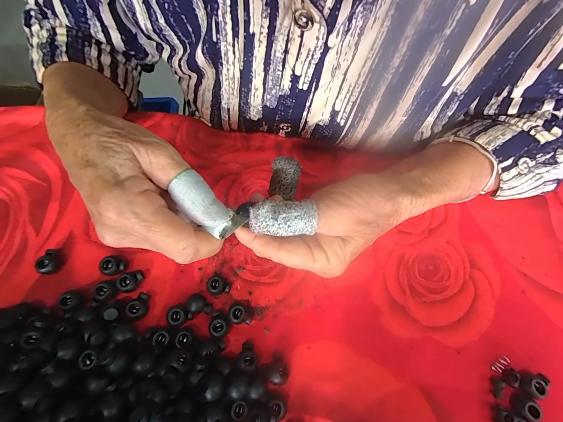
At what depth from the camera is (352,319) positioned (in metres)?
0.205

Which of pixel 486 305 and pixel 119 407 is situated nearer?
pixel 119 407

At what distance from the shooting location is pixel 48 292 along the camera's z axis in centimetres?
20.2

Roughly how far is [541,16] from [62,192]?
366mm

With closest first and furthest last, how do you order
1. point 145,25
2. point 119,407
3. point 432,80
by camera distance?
1. point 119,407
2. point 432,80
3. point 145,25

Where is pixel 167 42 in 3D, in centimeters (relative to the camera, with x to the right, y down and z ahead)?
(-9.4, -13.9, 21.5)

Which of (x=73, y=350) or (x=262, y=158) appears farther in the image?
(x=262, y=158)

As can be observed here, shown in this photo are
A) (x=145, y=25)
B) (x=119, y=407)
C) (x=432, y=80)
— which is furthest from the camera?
(x=145, y=25)

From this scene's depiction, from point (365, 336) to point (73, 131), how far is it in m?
0.239

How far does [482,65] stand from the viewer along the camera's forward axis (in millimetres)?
183

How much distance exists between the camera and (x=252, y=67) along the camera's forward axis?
19.1 centimetres

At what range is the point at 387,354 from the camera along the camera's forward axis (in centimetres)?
19.8

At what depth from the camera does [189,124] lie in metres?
0.260

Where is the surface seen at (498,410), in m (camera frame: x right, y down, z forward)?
(0.153, 0.140, 0.183)

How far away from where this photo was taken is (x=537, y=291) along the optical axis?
0.220 meters

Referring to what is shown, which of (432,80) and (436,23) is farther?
(432,80)

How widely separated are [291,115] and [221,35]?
0.254 ft

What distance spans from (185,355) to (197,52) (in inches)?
8.66

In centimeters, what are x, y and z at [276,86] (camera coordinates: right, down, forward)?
(-0.4, -9.6, 20.1)

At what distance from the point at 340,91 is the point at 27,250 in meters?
0.284

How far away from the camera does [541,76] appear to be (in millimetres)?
176

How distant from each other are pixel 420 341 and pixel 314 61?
0.736 feet

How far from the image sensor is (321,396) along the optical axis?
187mm
